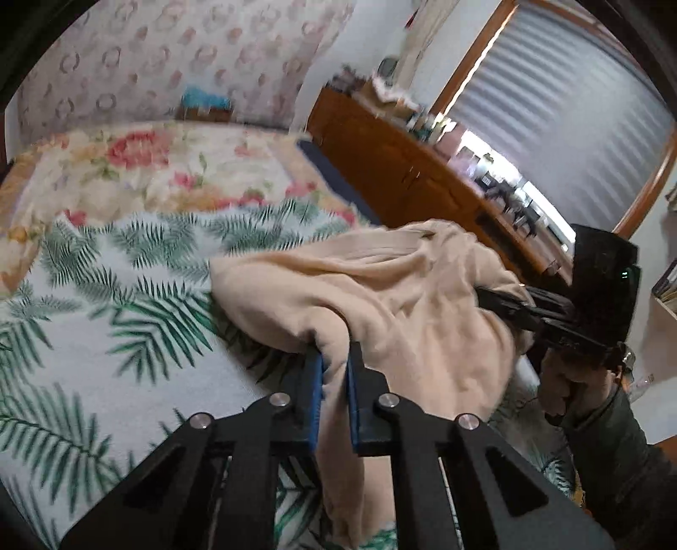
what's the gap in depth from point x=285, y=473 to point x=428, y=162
109.2 centimetres.
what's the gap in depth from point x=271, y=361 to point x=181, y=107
98.3 centimetres.
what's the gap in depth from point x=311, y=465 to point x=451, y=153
117.5 centimetres.
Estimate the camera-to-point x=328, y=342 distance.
11.7 centimetres.
